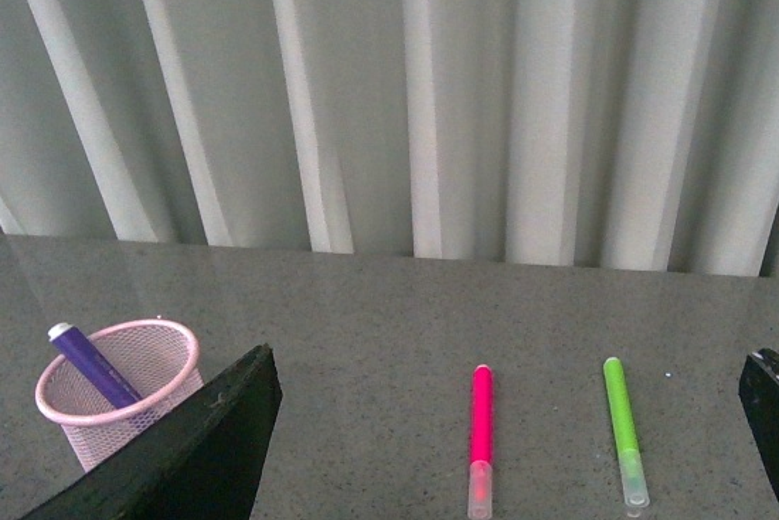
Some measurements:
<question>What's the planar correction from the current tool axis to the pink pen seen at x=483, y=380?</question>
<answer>1.5 centimeters to the right / 25.8 centimeters down</answer>
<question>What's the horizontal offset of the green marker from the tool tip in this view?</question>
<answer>11.9 centimeters to the right</answer>
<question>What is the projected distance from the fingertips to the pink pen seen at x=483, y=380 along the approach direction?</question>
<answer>about 26.2 centimeters</answer>
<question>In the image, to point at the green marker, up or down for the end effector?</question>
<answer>down</answer>
